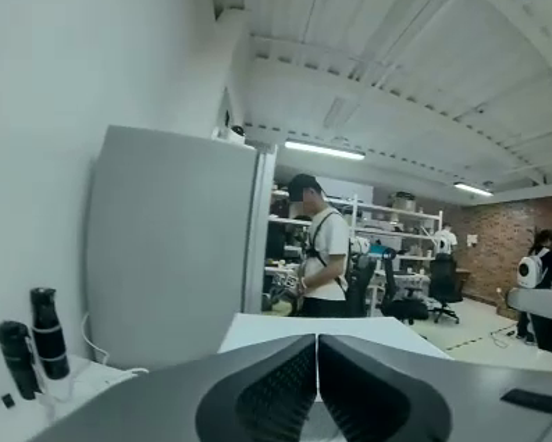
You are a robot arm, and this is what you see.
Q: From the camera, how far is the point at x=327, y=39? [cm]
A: 148
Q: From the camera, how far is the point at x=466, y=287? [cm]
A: 365
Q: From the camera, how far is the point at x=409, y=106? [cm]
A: 192
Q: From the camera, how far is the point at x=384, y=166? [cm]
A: 365
